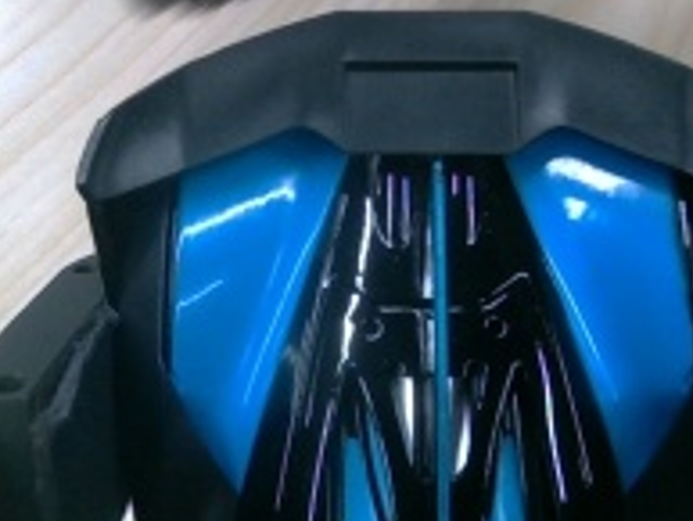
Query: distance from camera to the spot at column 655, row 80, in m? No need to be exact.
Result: 0.07 m
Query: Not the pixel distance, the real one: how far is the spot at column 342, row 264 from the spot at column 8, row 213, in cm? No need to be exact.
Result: 14 cm
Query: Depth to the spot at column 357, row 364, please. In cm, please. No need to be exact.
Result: 7 cm
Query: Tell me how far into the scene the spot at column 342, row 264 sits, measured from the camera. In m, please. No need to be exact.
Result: 0.07 m
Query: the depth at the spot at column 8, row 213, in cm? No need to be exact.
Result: 19 cm
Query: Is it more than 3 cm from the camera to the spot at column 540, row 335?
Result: yep
